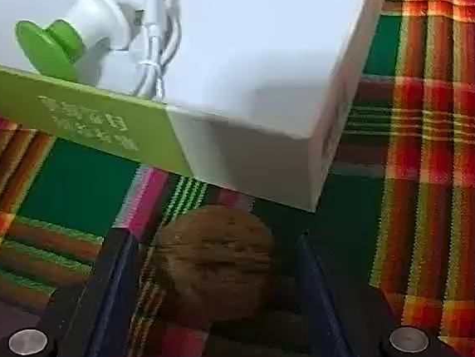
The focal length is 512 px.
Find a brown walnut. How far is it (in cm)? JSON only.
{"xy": [215, 267], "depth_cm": 11.3}
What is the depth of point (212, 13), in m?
0.206
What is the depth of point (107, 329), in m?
0.084
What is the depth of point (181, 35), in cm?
20.1
